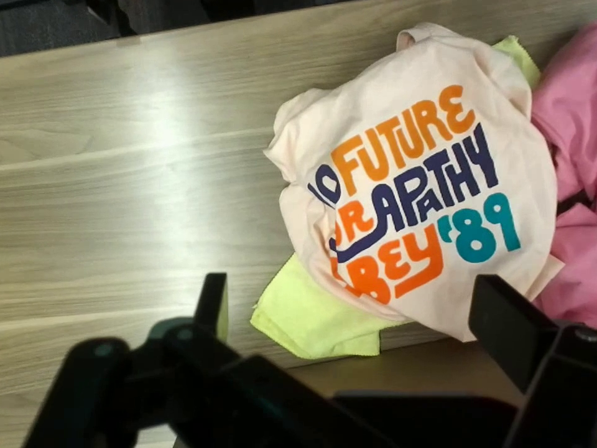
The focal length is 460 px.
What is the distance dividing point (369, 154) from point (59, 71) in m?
0.32

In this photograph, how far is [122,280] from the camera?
1.588 ft

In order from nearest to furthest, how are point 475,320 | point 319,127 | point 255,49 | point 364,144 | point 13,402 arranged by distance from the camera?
1. point 475,320
2. point 364,144
3. point 319,127
4. point 255,49
5. point 13,402

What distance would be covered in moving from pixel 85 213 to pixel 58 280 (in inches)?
3.22

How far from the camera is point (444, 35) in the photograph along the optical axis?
399mm

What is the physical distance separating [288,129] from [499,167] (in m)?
0.19

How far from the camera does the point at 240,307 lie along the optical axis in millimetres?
492

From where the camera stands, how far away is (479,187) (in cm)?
41.2

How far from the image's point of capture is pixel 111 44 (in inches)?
17.55

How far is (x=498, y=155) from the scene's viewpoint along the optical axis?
16.06 inches

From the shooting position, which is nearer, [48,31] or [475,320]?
[475,320]

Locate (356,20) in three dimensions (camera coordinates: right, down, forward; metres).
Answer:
(0.055, -0.198, 0.449)

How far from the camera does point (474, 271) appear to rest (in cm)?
43.0

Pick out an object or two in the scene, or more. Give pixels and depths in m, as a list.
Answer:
- yellow-green cloth [325, 318]: 0.479 m

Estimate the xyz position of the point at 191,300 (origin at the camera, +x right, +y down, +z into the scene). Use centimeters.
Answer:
(-11.7, 8.3, 49.0)

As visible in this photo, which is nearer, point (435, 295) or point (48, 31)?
point (435, 295)

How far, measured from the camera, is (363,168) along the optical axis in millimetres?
390

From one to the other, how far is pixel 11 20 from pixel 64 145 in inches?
38.18
